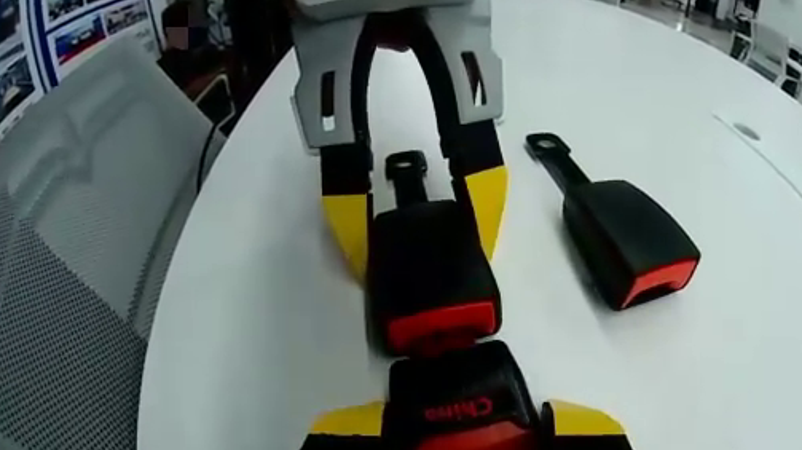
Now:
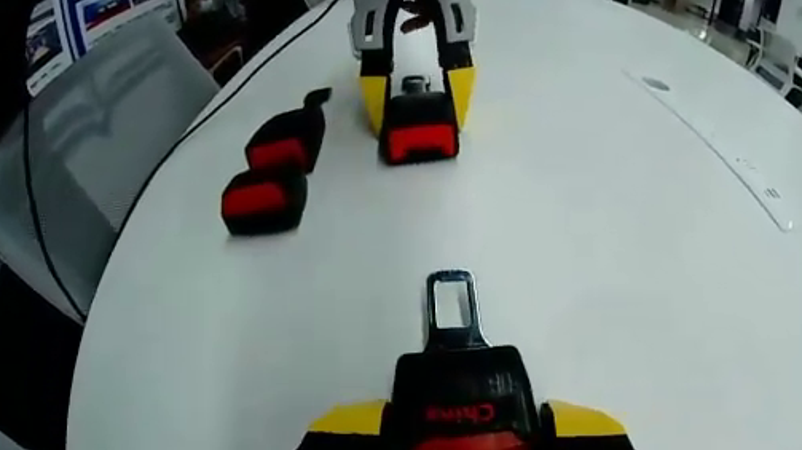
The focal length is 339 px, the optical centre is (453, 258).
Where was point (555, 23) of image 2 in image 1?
[605, 39]
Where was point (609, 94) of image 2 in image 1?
[727, 145]
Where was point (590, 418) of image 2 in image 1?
on the gripper
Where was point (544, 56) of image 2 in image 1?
[639, 89]
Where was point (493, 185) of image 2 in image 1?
[725, 311]
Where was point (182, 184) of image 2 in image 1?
[208, 311]
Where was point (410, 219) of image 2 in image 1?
[674, 386]
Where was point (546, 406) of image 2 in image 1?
on the gripper
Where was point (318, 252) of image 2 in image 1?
out of view
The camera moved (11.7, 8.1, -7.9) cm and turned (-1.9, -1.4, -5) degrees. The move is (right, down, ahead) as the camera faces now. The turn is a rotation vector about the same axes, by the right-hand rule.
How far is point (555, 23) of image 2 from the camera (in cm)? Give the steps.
Same point in image 1: (605, 39)
Lens distortion: too large to triangulate
Depth by eye ~ 53.2 cm
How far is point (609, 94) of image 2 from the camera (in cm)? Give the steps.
Same point in image 1: (727, 145)
Lens distortion: too large to triangulate
Depth by eye ~ 30.8 cm
